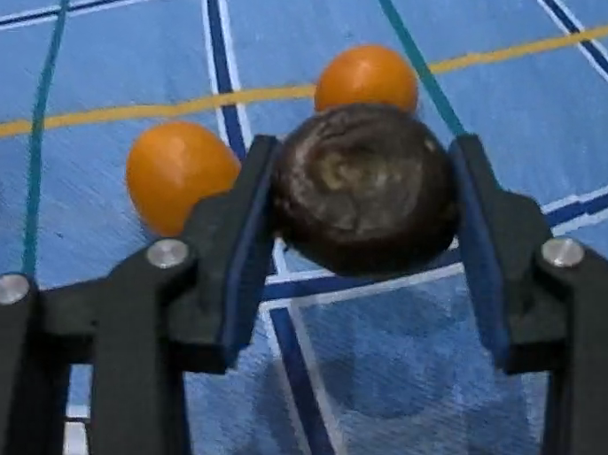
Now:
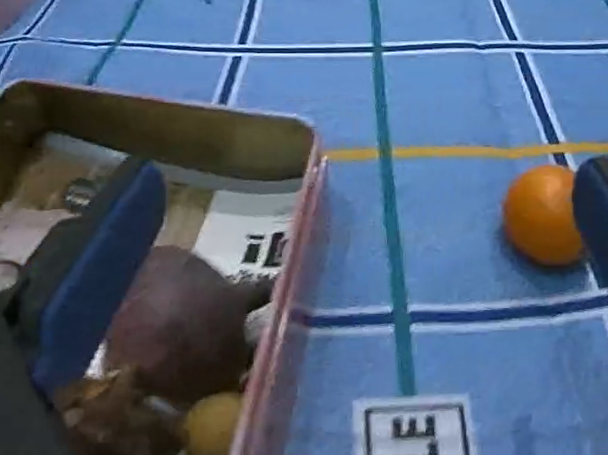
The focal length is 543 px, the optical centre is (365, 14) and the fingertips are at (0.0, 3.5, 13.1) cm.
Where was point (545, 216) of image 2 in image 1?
[160, 183]
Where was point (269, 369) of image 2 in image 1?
out of view
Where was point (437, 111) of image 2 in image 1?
[102, 71]
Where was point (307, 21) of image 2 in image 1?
out of view
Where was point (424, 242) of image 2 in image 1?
[62, 220]
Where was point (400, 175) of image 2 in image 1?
[48, 148]
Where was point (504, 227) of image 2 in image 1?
[132, 199]
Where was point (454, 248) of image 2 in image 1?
[90, 226]
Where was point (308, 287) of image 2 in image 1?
out of view
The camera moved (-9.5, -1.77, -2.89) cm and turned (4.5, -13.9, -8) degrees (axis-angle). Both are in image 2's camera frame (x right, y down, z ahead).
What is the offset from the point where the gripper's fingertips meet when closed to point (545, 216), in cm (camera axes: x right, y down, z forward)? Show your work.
Match in image 1: (160, 183)
Lens distortion: too large to triangulate
Depth by eye ~ 17.7 cm
Right of the camera ~ 6.4 cm
Down from the camera ~ 7.2 cm
Offset = (right, down, depth) - fingertips = (6.4, 7.2, 17.7) - (0.0, 3.5, 13.1) = (6.4, 3.7, 4.6) cm
Would closing now pinch that exact spot? no
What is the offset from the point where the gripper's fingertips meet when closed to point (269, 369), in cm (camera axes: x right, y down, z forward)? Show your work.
Match in image 1: out of view, so can't triangulate
Depth by eye ~ 11.9 cm
Right of the camera ~ -2.5 cm
Down from the camera ~ 9.4 cm
Offset = (right, down, depth) - fingertips = (-2.5, 9.4, 11.9) - (0.0, 3.5, 13.1) = (-2.5, 5.9, -1.2) cm
Would closing now pinch that exact spot? no
